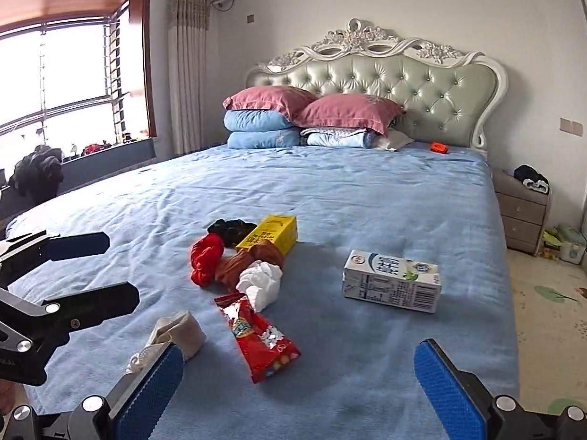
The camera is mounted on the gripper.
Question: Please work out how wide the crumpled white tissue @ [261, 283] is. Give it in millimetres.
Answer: 44 mm wide.

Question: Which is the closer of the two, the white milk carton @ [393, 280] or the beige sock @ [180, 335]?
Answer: Pretty sure it's the beige sock.

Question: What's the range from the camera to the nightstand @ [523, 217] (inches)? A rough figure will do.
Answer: Approximately 52 in.

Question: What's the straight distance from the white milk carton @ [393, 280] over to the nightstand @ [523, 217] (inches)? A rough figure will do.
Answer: Just about 64 in.

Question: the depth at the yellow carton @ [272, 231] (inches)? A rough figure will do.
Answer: Depth: 16 in.

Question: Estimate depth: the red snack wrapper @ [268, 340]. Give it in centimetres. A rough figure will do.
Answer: 25 cm.

